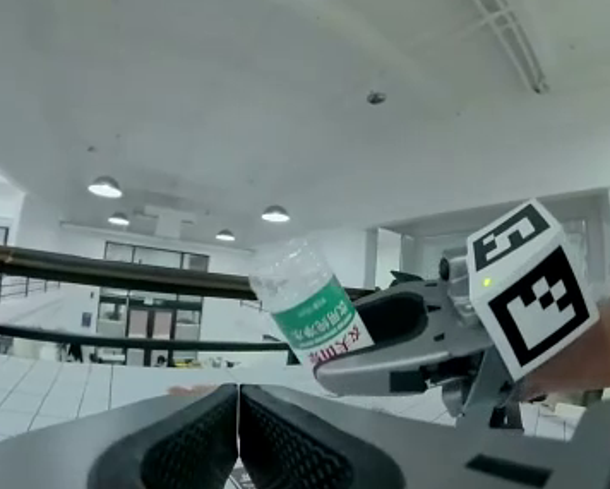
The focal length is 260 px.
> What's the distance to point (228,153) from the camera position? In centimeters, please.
445 centimetres
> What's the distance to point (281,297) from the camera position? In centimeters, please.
19 centimetres
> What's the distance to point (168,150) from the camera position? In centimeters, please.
410 centimetres
